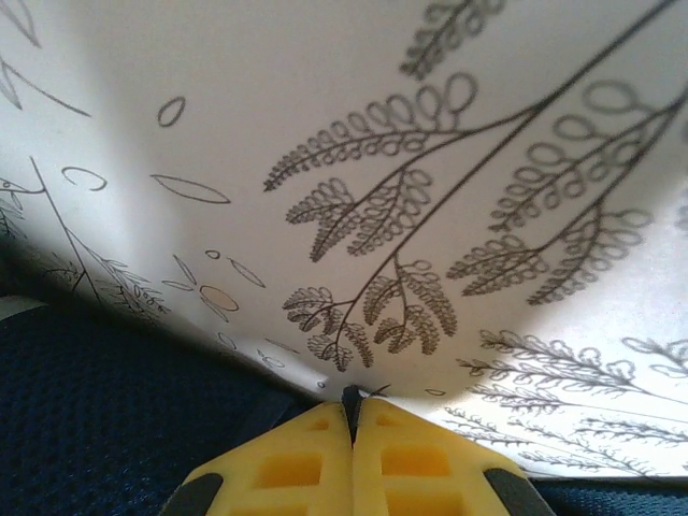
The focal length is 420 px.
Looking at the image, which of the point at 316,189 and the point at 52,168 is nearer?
the point at 316,189

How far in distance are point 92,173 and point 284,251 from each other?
3.5 centimetres

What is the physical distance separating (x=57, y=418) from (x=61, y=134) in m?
0.085

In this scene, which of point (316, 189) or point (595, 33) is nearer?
point (595, 33)

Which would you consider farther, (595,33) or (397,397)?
(397,397)

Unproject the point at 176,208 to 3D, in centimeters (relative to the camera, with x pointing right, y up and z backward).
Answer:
(-2.7, 0.8, -6.7)

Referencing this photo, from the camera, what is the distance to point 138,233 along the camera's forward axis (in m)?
0.080

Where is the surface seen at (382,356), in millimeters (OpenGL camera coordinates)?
(7, -19, -80)

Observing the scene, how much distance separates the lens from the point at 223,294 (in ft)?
0.286

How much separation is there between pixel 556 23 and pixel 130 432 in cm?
13.0

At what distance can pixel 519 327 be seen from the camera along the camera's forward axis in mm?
55

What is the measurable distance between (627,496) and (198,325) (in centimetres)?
10.4

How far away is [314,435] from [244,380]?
0.180 ft

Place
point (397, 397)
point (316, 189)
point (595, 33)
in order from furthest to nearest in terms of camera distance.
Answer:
point (397, 397) > point (316, 189) > point (595, 33)

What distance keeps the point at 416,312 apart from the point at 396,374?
0.027 meters

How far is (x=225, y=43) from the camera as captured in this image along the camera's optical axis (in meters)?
0.039

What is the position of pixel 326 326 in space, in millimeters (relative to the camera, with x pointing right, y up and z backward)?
(-4, -13, -79)

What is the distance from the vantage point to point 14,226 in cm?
10.8

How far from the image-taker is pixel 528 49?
2.9cm

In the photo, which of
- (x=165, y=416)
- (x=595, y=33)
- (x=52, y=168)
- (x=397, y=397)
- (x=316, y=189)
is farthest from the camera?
(x=165, y=416)

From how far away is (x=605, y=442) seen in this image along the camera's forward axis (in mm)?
72

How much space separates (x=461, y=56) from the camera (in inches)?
1.23

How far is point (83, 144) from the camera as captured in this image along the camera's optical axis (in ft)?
0.205
